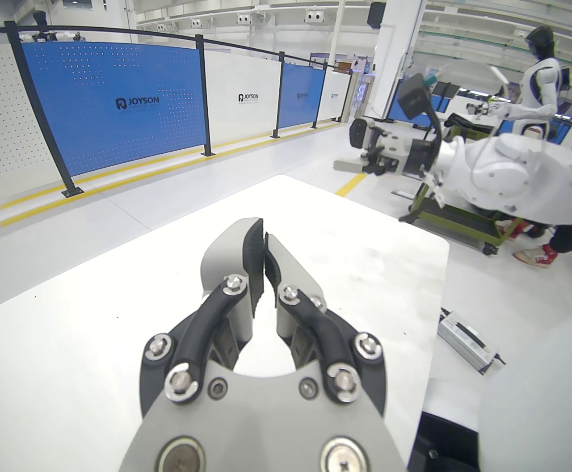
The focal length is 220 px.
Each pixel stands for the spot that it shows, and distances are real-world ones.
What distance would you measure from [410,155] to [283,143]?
3106 millimetres

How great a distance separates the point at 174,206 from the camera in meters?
1.653

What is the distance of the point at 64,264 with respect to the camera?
1.116 m

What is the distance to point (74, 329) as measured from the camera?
1.017 ft

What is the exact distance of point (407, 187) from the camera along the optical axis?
247.5 centimetres

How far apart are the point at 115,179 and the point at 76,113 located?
55.6cm

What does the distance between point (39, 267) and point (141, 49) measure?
1792 mm

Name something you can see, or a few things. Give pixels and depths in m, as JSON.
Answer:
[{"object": "grey box", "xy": [469, 342], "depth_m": 0.947}]

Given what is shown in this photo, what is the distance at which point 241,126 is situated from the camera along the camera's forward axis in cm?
291.7

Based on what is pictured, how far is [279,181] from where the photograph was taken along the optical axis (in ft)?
2.539

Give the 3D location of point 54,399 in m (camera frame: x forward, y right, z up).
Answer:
(0.237, -0.273, -0.202)

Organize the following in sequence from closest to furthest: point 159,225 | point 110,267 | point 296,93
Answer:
point 110,267
point 159,225
point 296,93

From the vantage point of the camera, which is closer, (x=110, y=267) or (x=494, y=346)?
(x=110, y=267)

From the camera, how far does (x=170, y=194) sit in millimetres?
1769

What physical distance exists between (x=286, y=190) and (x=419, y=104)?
483 mm

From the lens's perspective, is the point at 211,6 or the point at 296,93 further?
the point at 211,6

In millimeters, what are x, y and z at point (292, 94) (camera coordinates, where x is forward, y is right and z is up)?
(3419, 359, 2358)

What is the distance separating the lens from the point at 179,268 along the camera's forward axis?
42.4 cm
